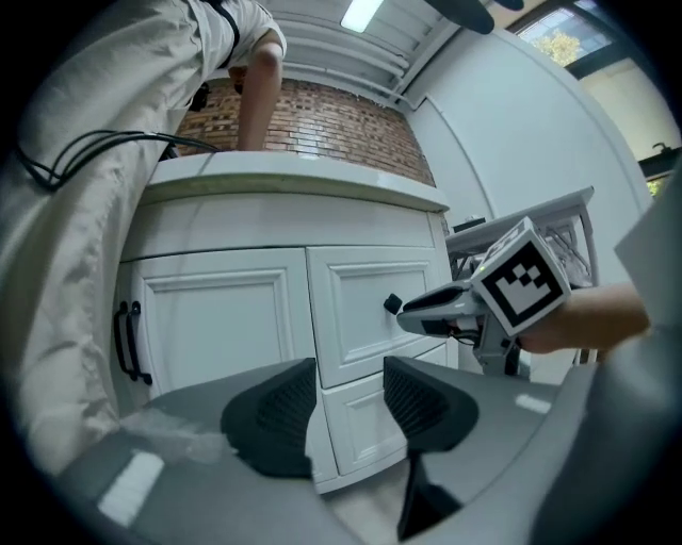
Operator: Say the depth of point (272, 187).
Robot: 21.8cm
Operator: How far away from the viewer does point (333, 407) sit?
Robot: 21.3cm
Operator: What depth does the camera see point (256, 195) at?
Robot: 21.7cm
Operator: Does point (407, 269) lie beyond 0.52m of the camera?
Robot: no
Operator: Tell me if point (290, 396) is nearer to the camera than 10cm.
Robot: yes
